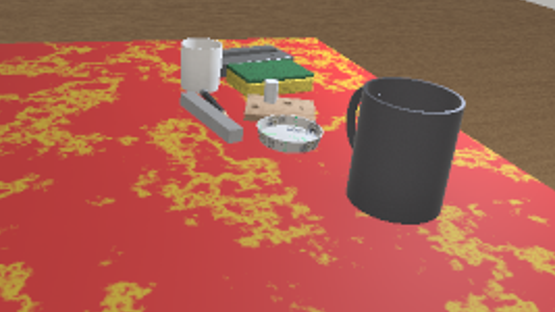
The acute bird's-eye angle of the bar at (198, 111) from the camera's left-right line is 55 deg.
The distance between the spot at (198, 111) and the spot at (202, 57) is 4in.
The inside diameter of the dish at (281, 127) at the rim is 3in.
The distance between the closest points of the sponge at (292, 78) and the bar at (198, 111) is 3in.
